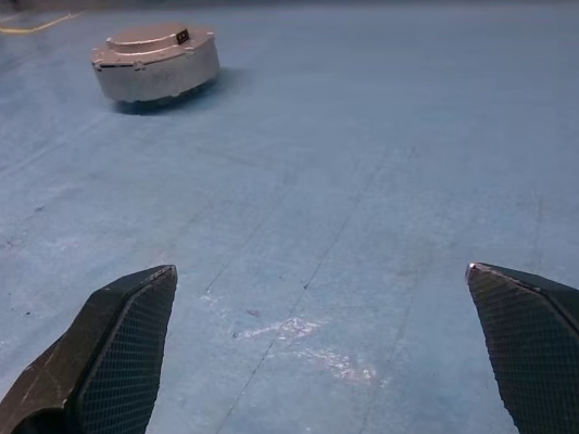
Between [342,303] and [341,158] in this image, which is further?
[341,158]

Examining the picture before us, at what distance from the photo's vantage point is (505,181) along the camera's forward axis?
0.202 meters

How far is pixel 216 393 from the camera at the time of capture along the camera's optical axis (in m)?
0.137

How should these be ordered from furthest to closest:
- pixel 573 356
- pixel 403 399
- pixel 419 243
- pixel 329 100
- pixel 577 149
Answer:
pixel 329 100 → pixel 577 149 → pixel 419 243 → pixel 403 399 → pixel 573 356

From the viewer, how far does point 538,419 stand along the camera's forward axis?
76 mm

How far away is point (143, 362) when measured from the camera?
0.079 meters

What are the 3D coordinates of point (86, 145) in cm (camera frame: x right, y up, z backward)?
(-13.8, 4.8, -28.8)

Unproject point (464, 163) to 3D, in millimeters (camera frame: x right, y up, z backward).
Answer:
(87, 27, -218)

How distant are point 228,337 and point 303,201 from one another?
0.271 ft

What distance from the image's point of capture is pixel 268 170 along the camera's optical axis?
23.7cm

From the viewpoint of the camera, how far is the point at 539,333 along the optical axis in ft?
0.252

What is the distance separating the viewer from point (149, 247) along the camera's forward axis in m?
0.199

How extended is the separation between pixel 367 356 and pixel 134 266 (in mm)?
110

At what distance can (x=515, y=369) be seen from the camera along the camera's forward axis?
0.084 meters

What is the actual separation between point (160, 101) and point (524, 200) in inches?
10.21

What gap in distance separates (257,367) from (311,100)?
0.674 ft

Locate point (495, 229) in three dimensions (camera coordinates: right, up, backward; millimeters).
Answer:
(85, -5, -179)

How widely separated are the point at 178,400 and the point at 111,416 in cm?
7.7

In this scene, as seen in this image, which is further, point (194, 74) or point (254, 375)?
point (194, 74)

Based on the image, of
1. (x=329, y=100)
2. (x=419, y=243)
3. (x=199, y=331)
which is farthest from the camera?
(x=329, y=100)

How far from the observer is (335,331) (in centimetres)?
15.0

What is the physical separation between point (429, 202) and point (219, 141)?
0.444ft
